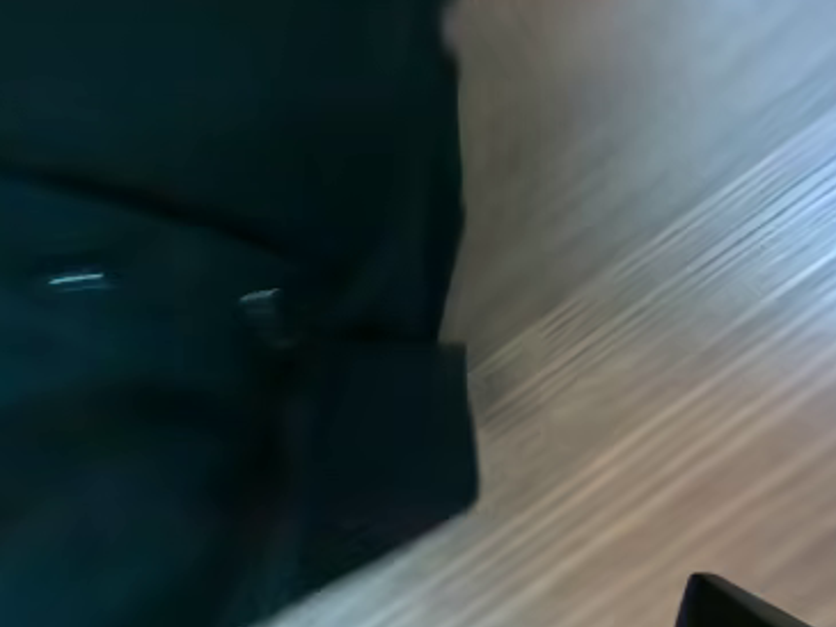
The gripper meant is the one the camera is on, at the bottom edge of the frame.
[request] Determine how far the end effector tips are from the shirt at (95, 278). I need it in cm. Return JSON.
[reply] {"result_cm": 12.5}
